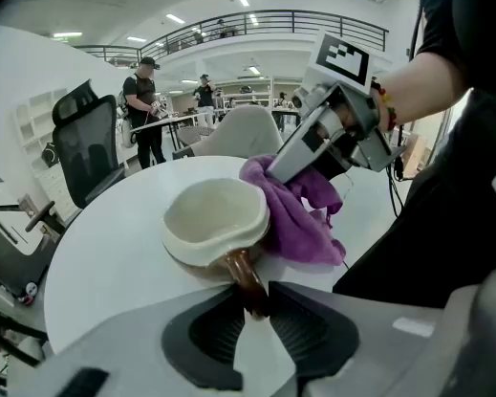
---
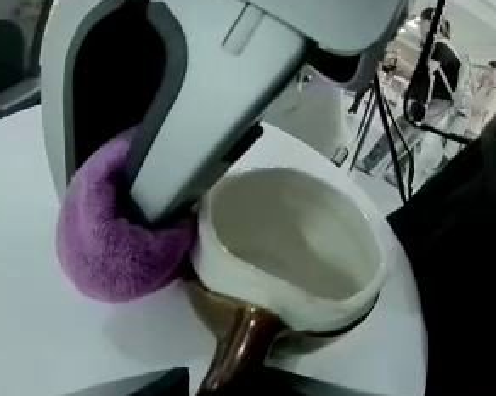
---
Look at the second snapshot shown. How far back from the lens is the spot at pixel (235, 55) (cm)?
9.7
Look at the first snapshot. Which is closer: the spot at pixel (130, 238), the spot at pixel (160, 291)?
spot at pixel (160, 291)
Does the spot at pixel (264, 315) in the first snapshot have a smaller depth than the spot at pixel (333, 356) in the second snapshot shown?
Yep.
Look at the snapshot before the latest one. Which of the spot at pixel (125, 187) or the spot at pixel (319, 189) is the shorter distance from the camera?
spot at pixel (319, 189)
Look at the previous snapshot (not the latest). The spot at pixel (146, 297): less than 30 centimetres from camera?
Yep.
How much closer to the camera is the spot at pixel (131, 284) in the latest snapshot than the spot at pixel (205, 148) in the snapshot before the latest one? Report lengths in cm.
61.7
